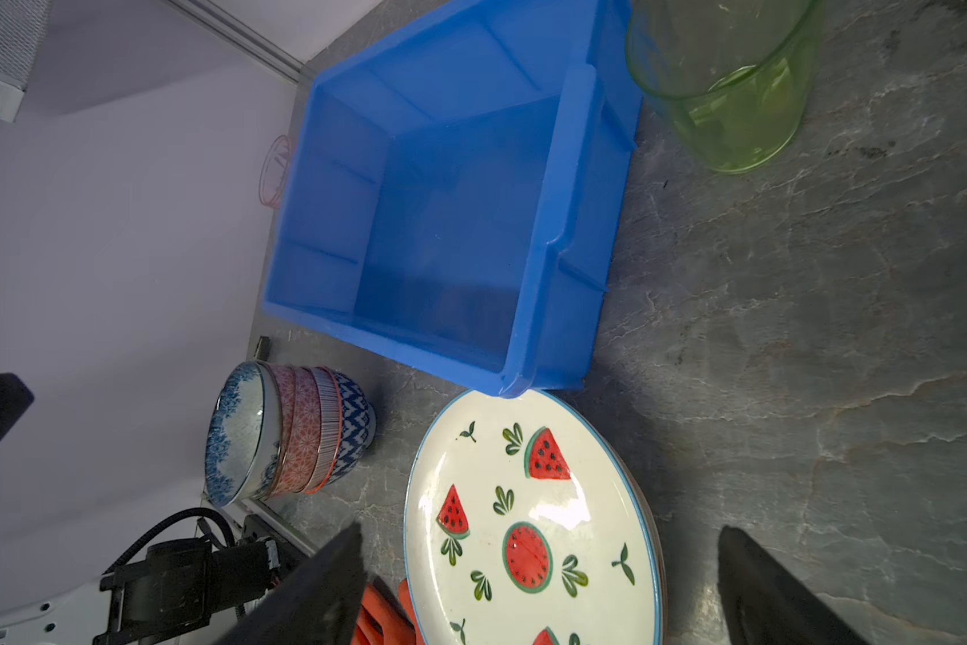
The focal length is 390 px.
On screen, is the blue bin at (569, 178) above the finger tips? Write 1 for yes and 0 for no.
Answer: 1.
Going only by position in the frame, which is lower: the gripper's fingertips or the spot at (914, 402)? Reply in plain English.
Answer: In the frame, the gripper's fingertips appear lower than the spot at (914, 402).
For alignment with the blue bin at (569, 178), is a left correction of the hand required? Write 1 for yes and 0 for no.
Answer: 0
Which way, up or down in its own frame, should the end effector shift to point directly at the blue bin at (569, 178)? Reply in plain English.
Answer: For pointing at the blue bin at (569, 178), the required vertical shift in the tool frame is up.
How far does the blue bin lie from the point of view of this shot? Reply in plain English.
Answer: By my estimate, the blue bin is 191 millimetres from the camera.
